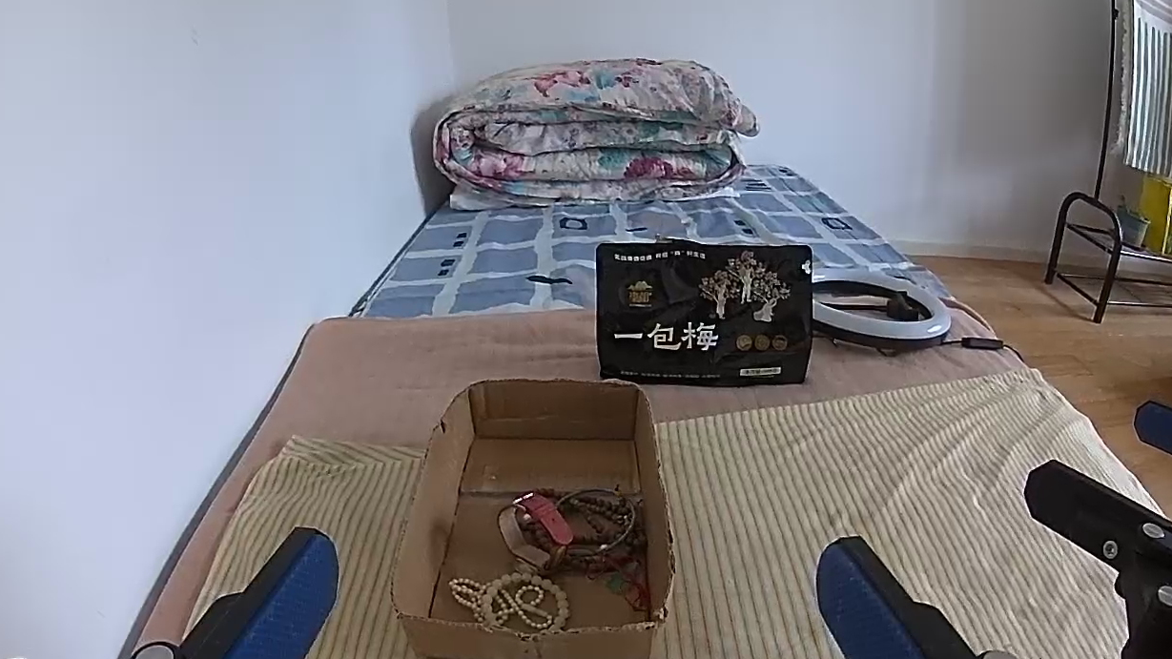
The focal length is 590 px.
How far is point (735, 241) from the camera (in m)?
1.077
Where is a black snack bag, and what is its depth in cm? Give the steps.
Location: (683, 314)
Edges: (597, 313), (811, 313)
Size in the image = 811 - 597 = 214 px
Physical size ≈ 23.2 cm
Distance = focal length × physical size / size in the image = 590 × 23.2 / 214 = 64.0 cm
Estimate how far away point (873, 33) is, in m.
1.476
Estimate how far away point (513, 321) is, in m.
0.775
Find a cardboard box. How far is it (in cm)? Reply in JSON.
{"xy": [508, 438], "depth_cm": 55.3}
